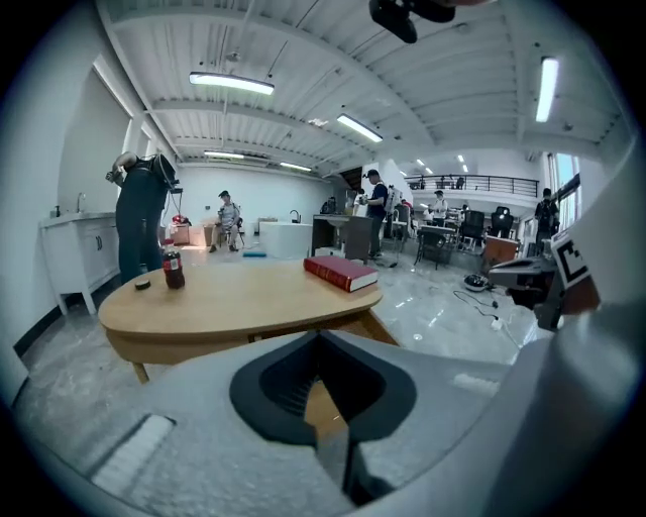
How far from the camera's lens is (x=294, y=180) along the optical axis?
493.7 centimetres

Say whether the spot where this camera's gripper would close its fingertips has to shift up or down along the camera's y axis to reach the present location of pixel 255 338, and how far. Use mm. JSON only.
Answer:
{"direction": "down", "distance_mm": 139}

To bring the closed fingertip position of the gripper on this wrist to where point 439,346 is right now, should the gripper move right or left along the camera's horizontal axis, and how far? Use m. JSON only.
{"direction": "right", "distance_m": 0.751}

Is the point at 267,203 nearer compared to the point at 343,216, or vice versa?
the point at 343,216

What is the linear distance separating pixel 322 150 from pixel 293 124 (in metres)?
1.838

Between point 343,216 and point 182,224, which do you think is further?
point 182,224

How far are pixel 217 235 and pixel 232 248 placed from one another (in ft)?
1.407

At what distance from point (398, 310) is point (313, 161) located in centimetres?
540.4

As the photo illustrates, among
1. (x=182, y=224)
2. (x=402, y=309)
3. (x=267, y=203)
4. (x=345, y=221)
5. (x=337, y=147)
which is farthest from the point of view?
(x=267, y=203)

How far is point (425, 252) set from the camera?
3.273 m

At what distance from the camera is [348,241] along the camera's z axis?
186.8 centimetres

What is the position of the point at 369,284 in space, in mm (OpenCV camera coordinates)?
(186, 104, 556)

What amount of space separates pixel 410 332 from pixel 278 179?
17.747 ft

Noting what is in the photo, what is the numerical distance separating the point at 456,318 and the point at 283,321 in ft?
4.882

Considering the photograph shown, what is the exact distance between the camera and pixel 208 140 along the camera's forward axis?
307.4 cm

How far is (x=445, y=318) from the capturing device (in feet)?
3.376

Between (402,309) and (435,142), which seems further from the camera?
(435,142)

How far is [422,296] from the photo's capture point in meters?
1.435

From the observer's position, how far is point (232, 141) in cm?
344.2

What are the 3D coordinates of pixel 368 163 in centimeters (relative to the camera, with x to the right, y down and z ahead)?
(150.8, -293.7, 422.9)

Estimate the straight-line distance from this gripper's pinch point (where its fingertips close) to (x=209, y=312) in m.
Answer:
0.358

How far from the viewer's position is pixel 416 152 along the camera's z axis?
3086mm

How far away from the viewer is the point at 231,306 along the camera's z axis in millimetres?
357

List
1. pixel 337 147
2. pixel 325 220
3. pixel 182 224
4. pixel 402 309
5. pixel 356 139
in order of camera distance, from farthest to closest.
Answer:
pixel 337 147 → pixel 356 139 → pixel 182 224 → pixel 325 220 → pixel 402 309

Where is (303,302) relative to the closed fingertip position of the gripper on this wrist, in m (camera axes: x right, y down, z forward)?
(-0.056, 0.073, 0.302)

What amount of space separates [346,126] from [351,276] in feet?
12.929

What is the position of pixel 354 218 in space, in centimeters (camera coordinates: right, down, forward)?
(41.7, -46.8, 181.5)
